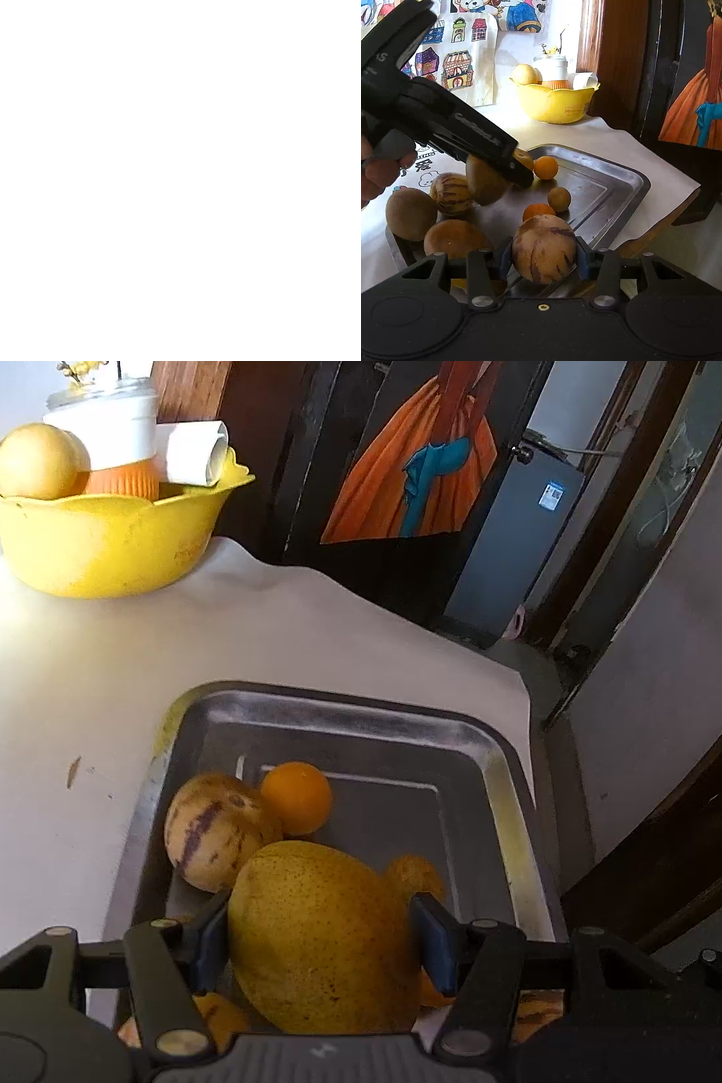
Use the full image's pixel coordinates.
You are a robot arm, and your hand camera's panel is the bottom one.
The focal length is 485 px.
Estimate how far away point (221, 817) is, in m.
0.173
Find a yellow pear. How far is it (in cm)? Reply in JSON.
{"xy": [323, 937], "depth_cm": 10.5}
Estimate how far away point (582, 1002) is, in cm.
6.4
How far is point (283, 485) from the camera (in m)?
0.560
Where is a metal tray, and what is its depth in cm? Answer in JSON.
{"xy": [353, 718], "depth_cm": 27.6}
